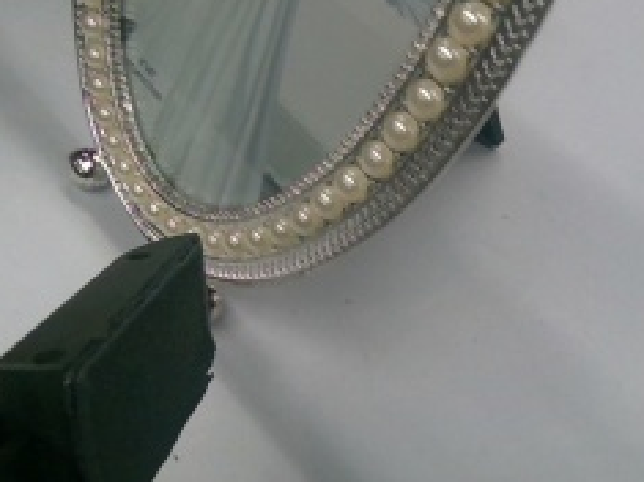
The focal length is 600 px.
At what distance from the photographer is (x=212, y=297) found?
0.170 metres

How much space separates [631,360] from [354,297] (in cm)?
9.0

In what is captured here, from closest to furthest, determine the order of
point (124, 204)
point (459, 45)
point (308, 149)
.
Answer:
point (459, 45)
point (308, 149)
point (124, 204)

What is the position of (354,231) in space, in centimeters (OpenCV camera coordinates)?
(0.7, -0.2, 12.4)

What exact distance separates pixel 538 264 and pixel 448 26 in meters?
0.114

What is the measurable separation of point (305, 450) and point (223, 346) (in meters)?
0.035

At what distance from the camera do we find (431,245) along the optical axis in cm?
19.2

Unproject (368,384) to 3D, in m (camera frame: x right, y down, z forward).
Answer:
(0.013, 0.039, 0.164)

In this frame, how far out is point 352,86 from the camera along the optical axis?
12.0 centimetres

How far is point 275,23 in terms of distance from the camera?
132 mm

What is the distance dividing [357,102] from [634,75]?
20.4cm

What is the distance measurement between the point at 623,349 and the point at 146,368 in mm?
156

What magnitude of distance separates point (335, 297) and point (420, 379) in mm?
34

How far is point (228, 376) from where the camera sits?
0.161 meters

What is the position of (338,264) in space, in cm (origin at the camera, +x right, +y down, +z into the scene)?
(0.6, 0.7, 18.4)

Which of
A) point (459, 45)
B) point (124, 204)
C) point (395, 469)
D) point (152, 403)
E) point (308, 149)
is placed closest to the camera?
point (152, 403)

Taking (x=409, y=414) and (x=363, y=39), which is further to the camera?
(x=409, y=414)

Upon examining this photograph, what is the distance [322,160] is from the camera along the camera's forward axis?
12.8 centimetres

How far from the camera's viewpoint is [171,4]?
0.499 feet

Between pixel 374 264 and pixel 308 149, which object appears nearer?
pixel 308 149

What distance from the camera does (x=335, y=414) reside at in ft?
0.519

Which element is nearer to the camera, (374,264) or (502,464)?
(502,464)

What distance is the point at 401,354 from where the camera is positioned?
0.170m
